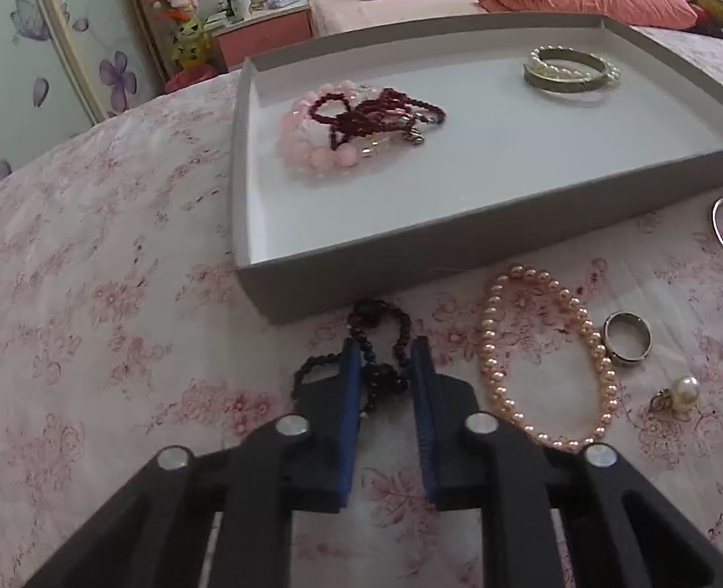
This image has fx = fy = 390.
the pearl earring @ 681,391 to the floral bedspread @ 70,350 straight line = 25.8 cm
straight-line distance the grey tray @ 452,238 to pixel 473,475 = 7.9 cm
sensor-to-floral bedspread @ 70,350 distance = 15.4 cm
